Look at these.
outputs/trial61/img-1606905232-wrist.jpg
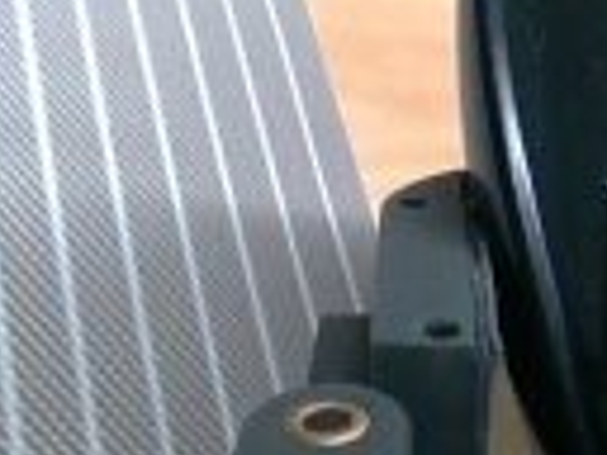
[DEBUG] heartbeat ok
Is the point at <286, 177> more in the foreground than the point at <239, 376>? No
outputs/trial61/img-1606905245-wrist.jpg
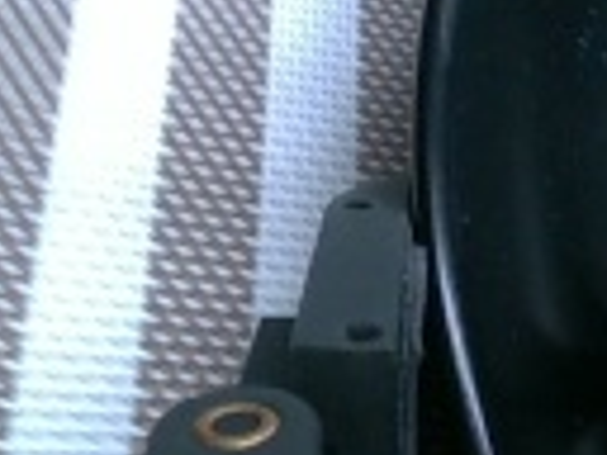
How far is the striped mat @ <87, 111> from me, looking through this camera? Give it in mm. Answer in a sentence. The distance between the lens and the striped mat @ <87, 111> is 118 mm.
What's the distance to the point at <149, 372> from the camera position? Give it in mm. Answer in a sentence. Relative to the camera, the point at <149, 372> sits at a depth of 108 mm.
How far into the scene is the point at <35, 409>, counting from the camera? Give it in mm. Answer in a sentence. Along the camera's viewing axis, the point at <35, 409> is 104 mm out.
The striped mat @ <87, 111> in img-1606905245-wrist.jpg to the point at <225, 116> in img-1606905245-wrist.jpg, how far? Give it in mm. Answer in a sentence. From the striped mat @ <87, 111> in img-1606905245-wrist.jpg to the point at <225, 116> in img-1606905245-wrist.jpg it is 15 mm.
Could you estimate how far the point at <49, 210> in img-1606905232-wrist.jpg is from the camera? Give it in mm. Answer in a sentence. From the lens, the point at <49, 210> in img-1606905232-wrist.jpg is about 198 mm away.
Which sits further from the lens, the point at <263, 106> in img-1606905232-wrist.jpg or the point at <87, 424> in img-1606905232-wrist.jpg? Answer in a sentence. Between the point at <87, 424> in img-1606905232-wrist.jpg and the point at <263, 106> in img-1606905232-wrist.jpg, the one lying at greater depth is the point at <263, 106> in img-1606905232-wrist.jpg.
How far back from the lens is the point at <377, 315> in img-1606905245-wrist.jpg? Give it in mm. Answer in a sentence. The distance from the camera to the point at <377, 315> in img-1606905245-wrist.jpg is 75 mm.
